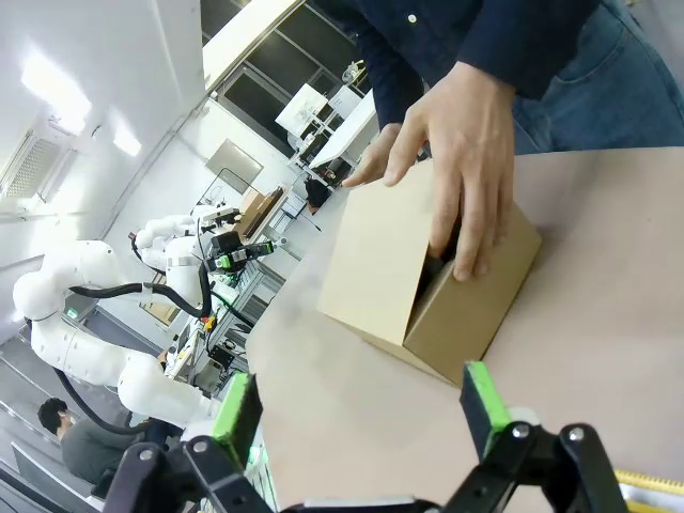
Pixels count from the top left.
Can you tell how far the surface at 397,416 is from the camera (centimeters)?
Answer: The estimated depth of the surface at 397,416 from the camera is 40 centimeters.
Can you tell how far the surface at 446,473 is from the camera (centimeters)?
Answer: The estimated depth of the surface at 446,473 from the camera is 30 centimeters.
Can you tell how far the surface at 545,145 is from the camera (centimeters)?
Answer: The estimated depth of the surface at 545,145 from the camera is 53 centimeters.
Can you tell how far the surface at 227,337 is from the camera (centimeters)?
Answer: The estimated depth of the surface at 227,337 from the camera is 238 centimeters.
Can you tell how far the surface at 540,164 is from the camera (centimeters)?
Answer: The estimated depth of the surface at 540,164 from the camera is 45 centimeters.
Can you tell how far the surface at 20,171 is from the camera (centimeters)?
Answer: The estimated depth of the surface at 20,171 from the camera is 204 centimeters.
